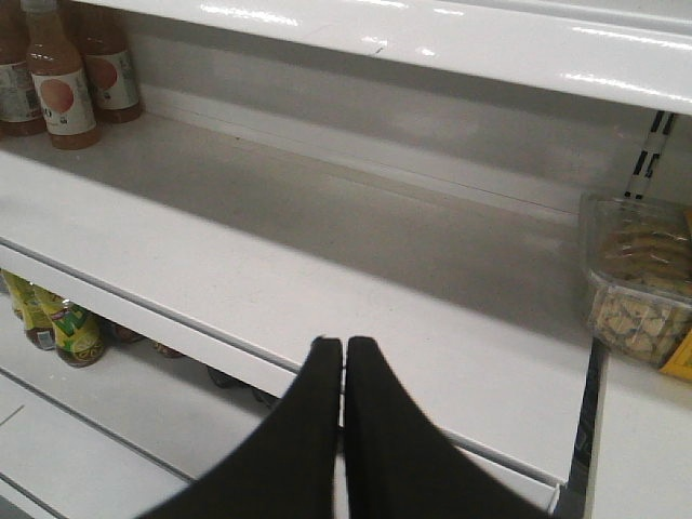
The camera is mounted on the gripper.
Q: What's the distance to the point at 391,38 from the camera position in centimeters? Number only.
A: 25.6
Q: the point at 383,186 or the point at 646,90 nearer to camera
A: point at 646,90
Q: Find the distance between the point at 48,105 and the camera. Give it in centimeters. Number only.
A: 72.7
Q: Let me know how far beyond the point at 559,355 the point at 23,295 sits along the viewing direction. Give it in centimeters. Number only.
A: 32.8
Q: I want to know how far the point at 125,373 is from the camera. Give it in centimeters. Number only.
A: 82.1
